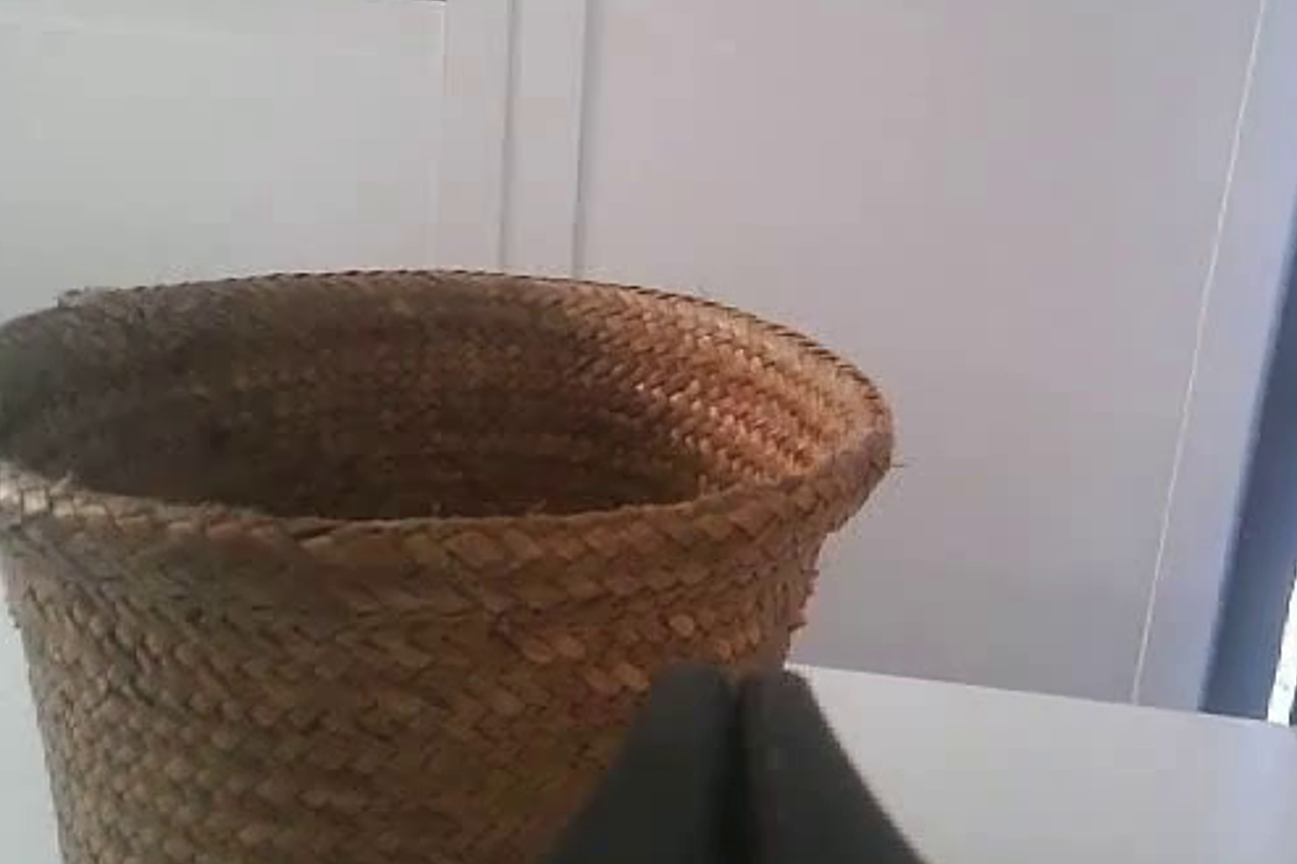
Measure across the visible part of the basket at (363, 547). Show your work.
Actual span: about 19.8 cm
Edges: (41, 726), (857, 507)
Span in the image = sqrt((857 - 41)^2 + (726 - 507)^2) = 845 px
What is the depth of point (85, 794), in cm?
30.5
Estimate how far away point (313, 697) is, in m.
0.27
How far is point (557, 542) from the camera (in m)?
0.25
